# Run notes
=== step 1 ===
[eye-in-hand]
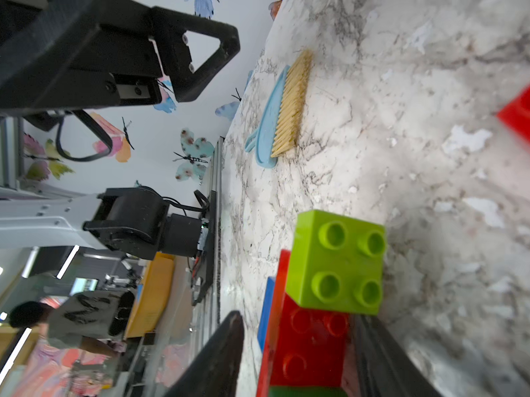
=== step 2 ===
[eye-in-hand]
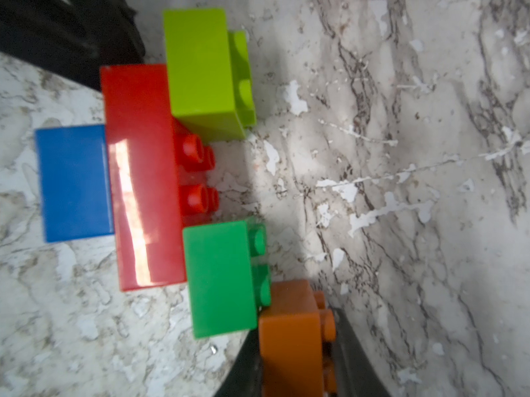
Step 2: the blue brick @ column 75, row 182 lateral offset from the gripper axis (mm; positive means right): -70
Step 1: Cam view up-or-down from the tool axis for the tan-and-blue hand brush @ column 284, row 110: up
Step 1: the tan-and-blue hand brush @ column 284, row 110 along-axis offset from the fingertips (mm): 191
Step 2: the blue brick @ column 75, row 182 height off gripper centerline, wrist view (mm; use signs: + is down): -60
